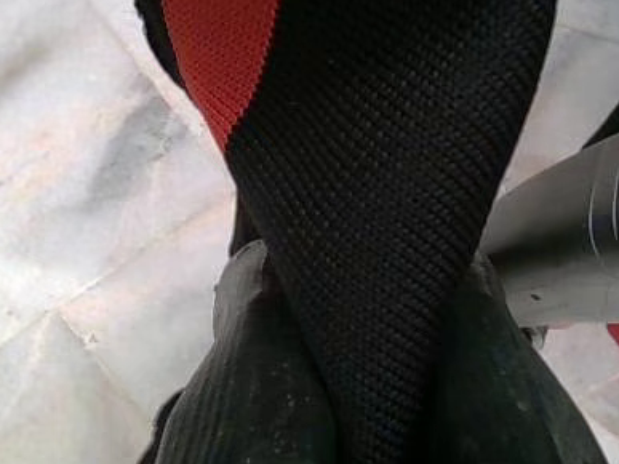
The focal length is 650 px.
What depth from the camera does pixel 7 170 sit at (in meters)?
0.867

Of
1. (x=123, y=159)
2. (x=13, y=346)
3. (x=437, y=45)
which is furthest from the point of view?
(x=123, y=159)

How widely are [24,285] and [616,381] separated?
0.791m

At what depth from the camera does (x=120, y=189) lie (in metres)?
0.878

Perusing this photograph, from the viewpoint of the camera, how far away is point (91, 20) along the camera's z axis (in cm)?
97.7

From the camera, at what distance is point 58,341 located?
0.793 m

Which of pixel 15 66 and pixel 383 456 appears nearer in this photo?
pixel 383 456

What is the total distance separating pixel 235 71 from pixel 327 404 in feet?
0.114

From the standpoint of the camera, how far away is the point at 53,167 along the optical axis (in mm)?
878

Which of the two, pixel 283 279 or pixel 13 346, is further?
pixel 13 346

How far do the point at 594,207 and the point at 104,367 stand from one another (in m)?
0.632

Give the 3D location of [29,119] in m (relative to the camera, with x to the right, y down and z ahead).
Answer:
(-0.392, -0.157, 0.900)

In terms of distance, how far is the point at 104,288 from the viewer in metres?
0.826

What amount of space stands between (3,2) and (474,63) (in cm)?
107.9

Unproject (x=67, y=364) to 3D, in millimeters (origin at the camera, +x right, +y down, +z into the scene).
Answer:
(-294, 161, 785)

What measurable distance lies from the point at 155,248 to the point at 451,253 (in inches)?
32.34

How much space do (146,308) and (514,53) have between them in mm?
804

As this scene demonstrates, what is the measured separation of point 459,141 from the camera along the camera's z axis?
6.1cm

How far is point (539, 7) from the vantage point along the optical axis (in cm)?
6.0

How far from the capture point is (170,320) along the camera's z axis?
0.821 meters

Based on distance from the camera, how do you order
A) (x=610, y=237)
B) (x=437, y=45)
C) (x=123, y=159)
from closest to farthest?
(x=437, y=45) → (x=610, y=237) → (x=123, y=159)

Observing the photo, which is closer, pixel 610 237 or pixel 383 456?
pixel 383 456

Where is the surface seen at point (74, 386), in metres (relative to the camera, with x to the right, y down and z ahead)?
(-0.283, 0.186, 0.776)
